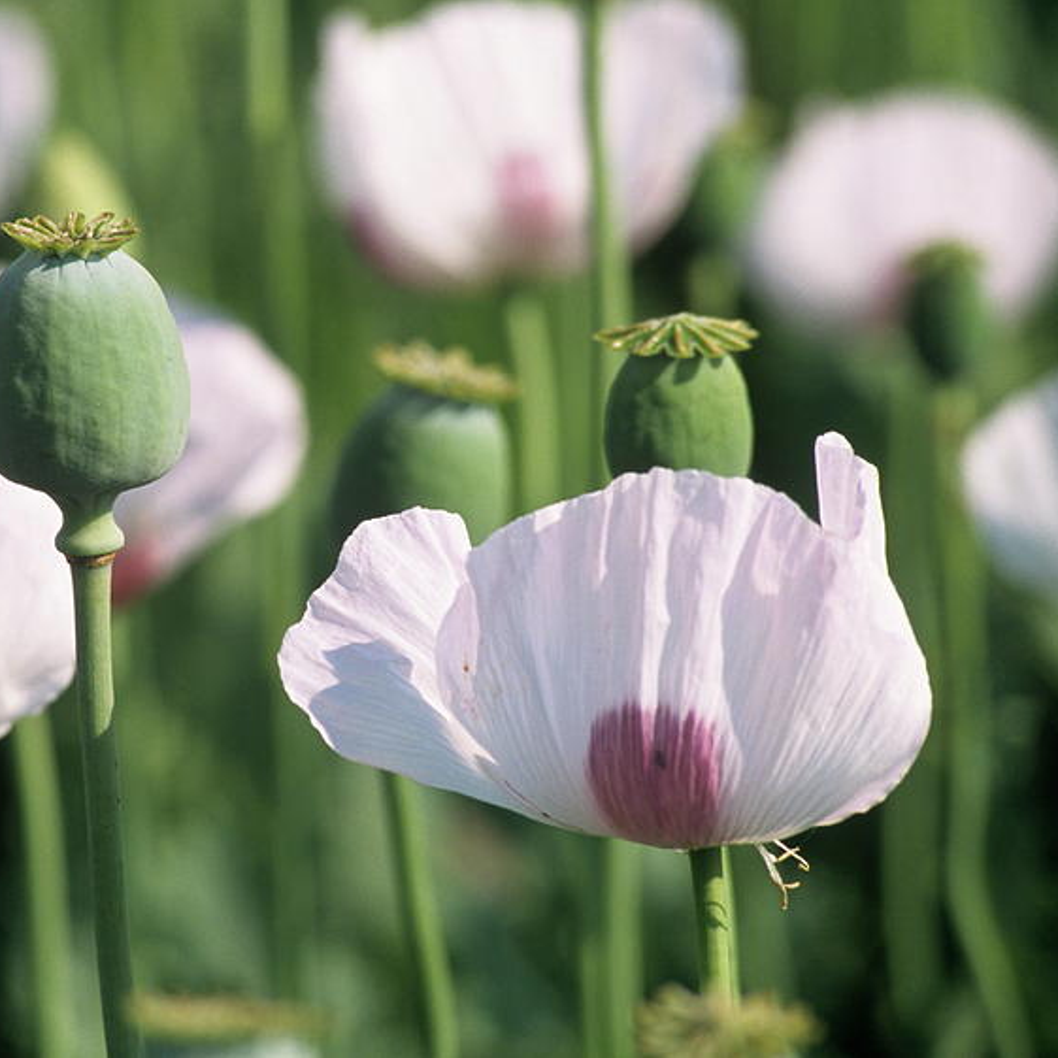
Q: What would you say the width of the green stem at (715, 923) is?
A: Approximately 0.6 cm
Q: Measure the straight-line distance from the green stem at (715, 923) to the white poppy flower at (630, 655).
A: Approximately 4.1 cm
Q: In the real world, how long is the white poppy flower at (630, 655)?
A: Approximately 9.5 cm
